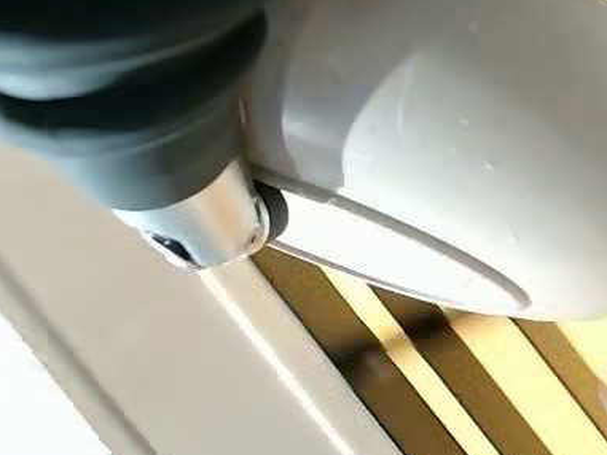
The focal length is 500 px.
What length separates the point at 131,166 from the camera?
79 millimetres

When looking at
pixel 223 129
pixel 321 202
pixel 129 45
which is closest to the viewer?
pixel 129 45

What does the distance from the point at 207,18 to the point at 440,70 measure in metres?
0.037

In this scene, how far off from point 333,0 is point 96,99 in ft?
0.127

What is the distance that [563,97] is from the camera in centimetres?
7.9

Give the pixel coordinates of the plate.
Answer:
(513,156)

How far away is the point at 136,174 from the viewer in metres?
0.081

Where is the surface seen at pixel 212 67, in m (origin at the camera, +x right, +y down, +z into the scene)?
(-0.013, -0.022, 0.069)

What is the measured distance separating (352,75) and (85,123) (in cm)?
4.2

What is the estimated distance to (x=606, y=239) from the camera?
112 mm

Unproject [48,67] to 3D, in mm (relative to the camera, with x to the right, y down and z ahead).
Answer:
(-31, -20, 62)

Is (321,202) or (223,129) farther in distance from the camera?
(321,202)

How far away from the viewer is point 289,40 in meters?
0.081

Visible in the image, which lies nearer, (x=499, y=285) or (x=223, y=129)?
(x=223, y=129)

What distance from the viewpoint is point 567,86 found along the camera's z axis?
0.261 ft

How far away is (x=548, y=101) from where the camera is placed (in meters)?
0.077

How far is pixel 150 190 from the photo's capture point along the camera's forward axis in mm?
87
